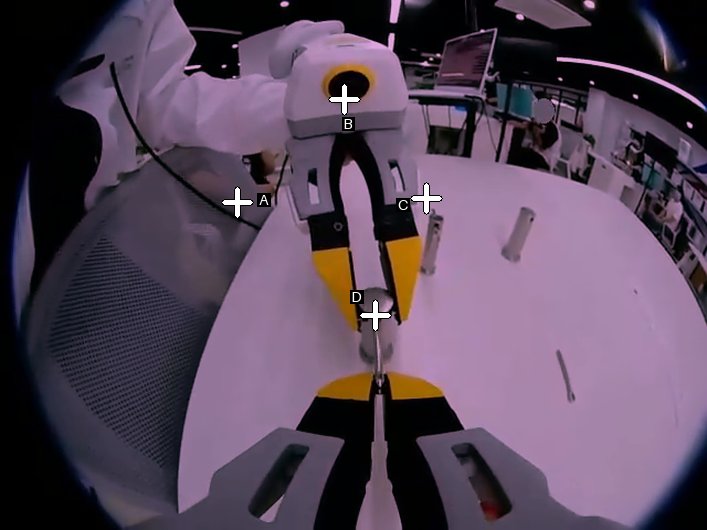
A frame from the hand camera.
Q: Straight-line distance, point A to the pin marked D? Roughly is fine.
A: Roughly 29 centimeters.
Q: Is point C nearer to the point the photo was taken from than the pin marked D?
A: No
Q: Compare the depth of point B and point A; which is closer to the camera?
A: I'd say point B.
